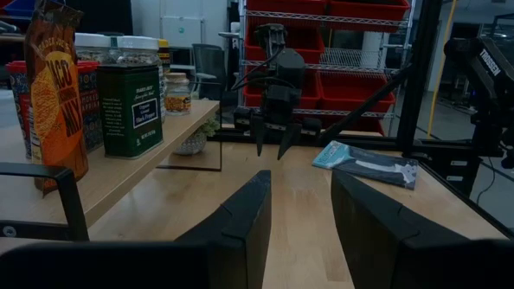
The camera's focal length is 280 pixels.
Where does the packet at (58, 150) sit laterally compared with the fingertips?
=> 161 millimetres to the left
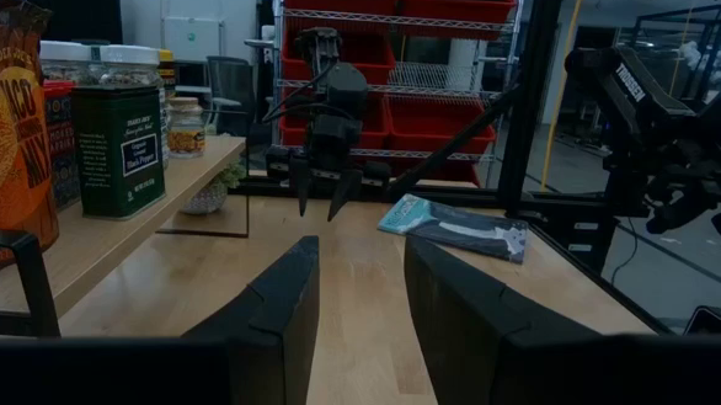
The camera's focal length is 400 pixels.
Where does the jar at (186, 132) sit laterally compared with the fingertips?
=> 158 millimetres to the left
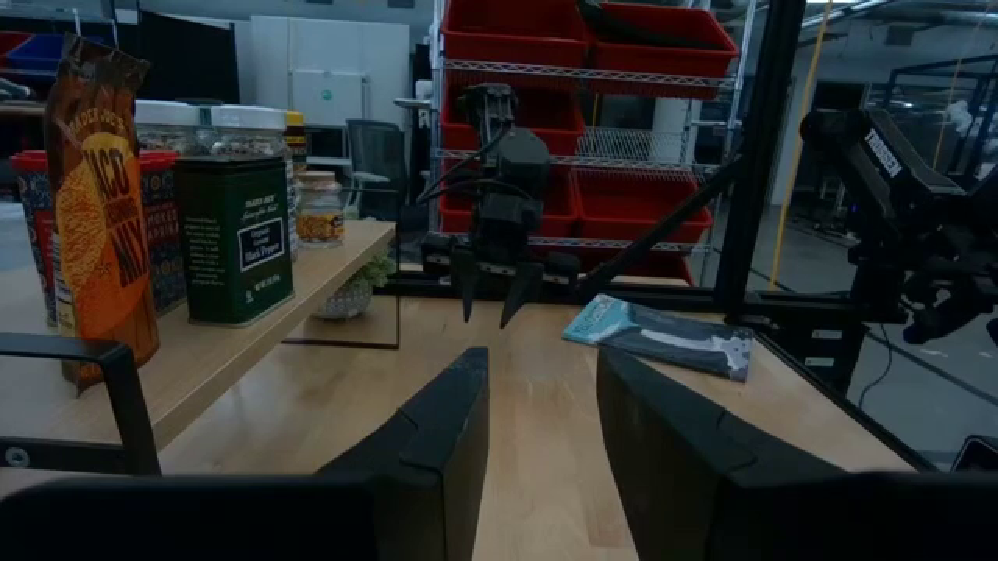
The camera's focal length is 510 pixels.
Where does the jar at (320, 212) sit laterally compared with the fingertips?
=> 158 millimetres to the left
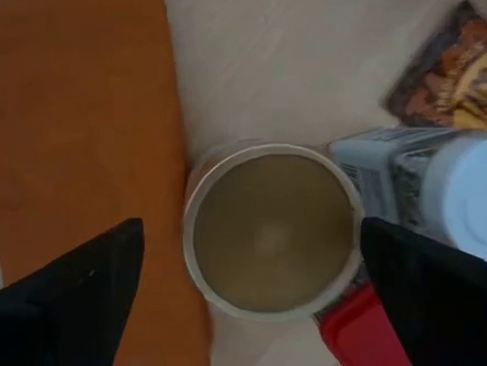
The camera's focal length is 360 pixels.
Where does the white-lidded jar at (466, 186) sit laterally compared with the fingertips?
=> 70 millimetres to the right
